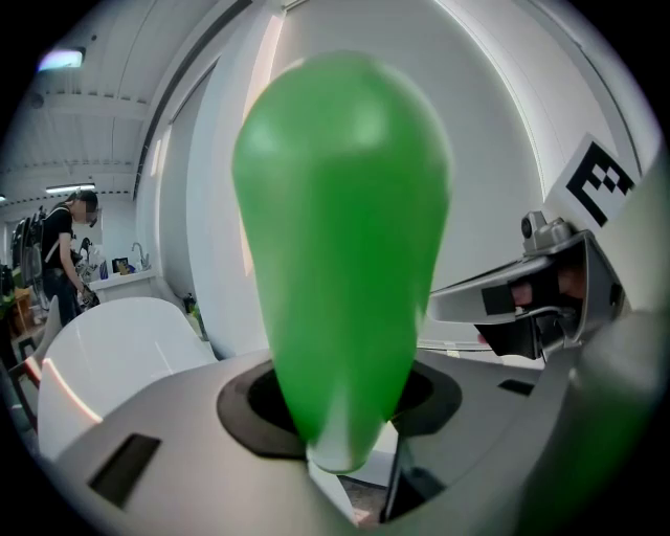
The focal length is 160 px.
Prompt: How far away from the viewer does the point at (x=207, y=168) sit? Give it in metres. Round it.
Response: 0.35 metres

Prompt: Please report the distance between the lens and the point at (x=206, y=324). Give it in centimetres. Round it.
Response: 46 centimetres

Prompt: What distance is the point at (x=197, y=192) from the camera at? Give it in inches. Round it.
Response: 15 inches

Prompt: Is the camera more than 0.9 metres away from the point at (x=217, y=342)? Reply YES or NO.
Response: NO

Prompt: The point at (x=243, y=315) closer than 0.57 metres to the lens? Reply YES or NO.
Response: YES

